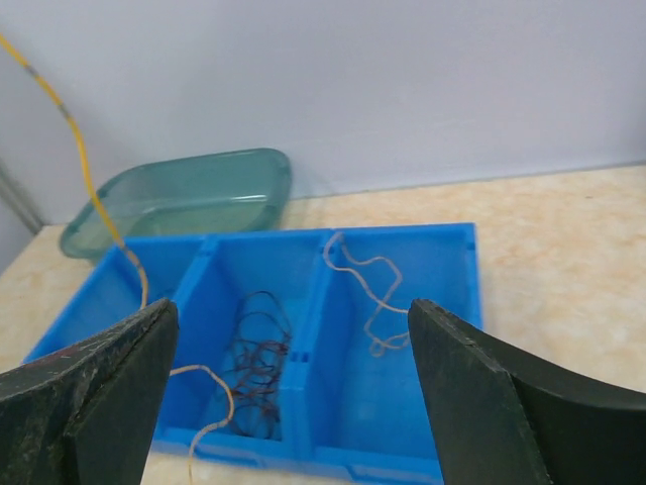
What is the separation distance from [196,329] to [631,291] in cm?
47.9

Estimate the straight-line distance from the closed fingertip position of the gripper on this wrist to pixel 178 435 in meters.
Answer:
0.329

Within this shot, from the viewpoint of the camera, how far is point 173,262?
57.4 cm

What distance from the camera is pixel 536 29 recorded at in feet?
1.883

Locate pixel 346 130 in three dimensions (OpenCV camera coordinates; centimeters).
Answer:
(3.6, -17.8, 70.1)

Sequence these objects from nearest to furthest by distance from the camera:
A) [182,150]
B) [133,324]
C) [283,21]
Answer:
[133,324]
[283,21]
[182,150]

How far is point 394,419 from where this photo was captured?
43.0 cm

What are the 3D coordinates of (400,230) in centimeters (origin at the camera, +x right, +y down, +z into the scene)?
(8.2, -1.2, 47.3)

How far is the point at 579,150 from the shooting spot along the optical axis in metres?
0.672

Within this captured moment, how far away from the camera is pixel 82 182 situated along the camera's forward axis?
0.842 meters

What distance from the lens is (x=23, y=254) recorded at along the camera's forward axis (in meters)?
0.828

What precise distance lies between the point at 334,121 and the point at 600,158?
0.407 meters

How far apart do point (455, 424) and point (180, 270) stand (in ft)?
1.722

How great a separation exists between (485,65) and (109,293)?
0.591 metres

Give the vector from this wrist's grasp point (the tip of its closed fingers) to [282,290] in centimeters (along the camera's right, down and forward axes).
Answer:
(-4.4, 4.1, 41.8)

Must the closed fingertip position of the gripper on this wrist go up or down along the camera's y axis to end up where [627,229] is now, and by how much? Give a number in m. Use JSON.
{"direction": "up", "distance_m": 0.037}

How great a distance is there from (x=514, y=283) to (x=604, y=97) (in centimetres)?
31.2

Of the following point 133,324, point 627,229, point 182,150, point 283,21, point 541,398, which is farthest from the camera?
point 182,150

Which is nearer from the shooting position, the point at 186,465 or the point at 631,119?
the point at 186,465

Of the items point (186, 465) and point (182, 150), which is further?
point (182, 150)

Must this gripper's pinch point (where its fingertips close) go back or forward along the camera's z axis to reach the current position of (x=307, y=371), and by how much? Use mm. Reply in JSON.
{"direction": "forward", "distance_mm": 216}

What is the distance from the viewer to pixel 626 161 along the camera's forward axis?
0.669m

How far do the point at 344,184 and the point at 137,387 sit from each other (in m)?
0.670

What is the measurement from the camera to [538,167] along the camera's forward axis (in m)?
0.696

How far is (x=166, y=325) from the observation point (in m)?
0.133

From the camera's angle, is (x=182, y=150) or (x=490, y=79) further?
(x=182, y=150)

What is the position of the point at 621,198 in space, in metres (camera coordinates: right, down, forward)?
(0.399, -0.059, 0.597)
